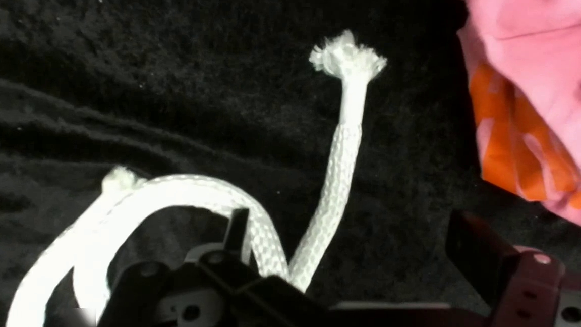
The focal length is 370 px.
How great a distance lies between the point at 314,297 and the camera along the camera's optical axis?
0.19 meters

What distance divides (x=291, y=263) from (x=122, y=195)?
85 millimetres

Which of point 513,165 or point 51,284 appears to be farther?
point 513,165

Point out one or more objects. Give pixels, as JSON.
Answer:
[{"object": "white rope", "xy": [193, 190]}]

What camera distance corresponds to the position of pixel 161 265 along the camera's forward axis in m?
0.11

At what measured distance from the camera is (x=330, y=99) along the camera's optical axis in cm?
18.3

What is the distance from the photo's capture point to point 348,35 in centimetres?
17.6

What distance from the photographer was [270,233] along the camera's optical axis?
0.16 meters

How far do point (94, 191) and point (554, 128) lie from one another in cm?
19.8

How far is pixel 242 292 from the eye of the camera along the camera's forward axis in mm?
91

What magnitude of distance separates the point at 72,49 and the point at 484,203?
217 millimetres

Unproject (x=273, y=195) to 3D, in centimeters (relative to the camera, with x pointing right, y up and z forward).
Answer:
(-0.8, -1.6, 18.3)

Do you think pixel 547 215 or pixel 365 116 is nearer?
pixel 365 116

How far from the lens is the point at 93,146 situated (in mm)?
166

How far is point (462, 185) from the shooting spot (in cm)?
19.9

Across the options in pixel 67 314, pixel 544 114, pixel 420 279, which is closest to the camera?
pixel 544 114

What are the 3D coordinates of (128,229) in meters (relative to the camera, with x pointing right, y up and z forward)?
(-0.072, -0.029, 0.162)
